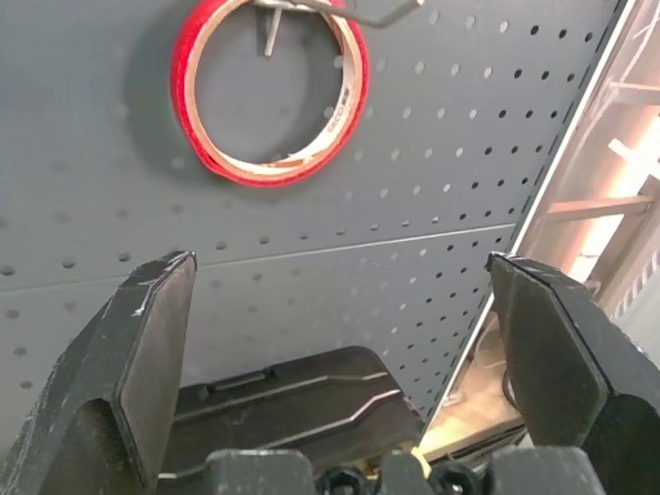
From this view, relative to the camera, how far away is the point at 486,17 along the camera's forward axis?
10.59 inches

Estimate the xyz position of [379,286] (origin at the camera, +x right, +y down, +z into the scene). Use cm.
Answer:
(3.3, 2.6, 34.7)

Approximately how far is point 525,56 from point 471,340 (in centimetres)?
24.4

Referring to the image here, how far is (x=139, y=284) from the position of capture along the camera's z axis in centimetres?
10.1

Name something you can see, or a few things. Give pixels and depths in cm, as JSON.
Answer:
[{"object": "red tape roll", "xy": [273, 80], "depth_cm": 22.8}]

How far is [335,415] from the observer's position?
31.5 centimetres

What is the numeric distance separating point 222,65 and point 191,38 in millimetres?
23

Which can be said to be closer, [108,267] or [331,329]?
[108,267]

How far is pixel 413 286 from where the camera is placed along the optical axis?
1.197ft

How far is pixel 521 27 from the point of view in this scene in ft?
0.934

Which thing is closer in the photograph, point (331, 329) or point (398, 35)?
point (398, 35)

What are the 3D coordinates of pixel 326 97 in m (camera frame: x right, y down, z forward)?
(-0.001, -0.073, 0.247)

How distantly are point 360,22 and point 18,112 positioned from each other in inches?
5.79

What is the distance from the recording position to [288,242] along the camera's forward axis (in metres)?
0.286

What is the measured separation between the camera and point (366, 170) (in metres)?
0.286

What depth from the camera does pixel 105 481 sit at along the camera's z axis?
79 mm

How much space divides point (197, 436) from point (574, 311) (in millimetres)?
239
